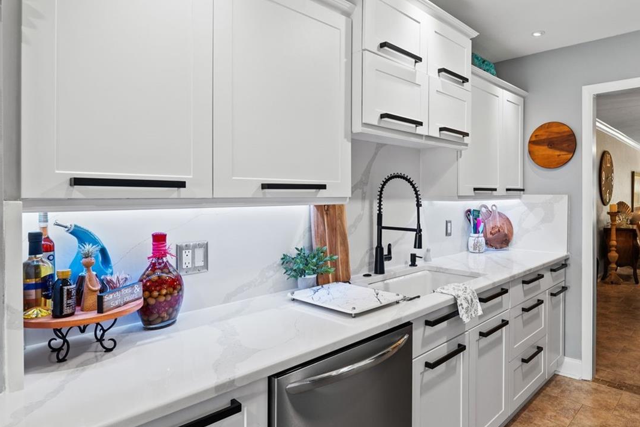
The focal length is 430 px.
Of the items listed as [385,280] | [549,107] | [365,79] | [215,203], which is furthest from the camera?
[549,107]

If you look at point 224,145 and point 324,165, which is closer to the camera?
point 224,145

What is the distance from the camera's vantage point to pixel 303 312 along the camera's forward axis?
5.85 feet

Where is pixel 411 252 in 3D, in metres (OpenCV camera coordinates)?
(0.61, 0.26, 2.78)

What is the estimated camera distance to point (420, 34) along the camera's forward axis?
2175 mm

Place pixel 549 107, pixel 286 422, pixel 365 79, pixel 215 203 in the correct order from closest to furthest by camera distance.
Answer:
pixel 286 422 → pixel 215 203 → pixel 365 79 → pixel 549 107

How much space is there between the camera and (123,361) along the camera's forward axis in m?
1.34

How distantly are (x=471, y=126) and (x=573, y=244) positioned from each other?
1298 millimetres

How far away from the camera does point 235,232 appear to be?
6.25 feet

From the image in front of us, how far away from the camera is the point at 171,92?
1.39 meters

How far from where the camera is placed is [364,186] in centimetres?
249

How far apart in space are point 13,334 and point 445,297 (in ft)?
4.81

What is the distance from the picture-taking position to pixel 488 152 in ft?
9.55

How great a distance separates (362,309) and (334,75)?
983mm

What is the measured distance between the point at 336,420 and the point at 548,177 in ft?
8.89

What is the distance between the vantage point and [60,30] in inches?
47.1

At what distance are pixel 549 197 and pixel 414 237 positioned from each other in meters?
1.29

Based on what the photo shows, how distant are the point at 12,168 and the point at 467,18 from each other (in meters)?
2.62

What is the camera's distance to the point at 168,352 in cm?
139

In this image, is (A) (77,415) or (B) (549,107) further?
(B) (549,107)

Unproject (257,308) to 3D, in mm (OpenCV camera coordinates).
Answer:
(-245, 387, 1844)

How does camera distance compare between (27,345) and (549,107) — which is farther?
(549,107)

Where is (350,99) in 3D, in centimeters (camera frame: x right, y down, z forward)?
(15, -52, 193)
